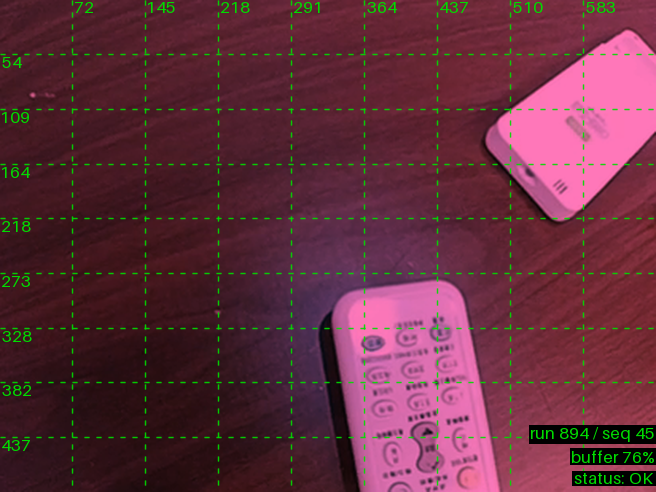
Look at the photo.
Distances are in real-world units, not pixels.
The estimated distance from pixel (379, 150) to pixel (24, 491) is 20.4 centimetres.
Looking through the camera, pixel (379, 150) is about 23.1 centimetres away.
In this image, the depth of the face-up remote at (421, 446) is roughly 17.1 centimetres.
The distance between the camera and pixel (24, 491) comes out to 17.1 centimetres.
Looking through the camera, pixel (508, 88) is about 25.1 centimetres away.
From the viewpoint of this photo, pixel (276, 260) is 21.0 centimetres away.
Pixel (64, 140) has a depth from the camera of 21.7 centimetres.
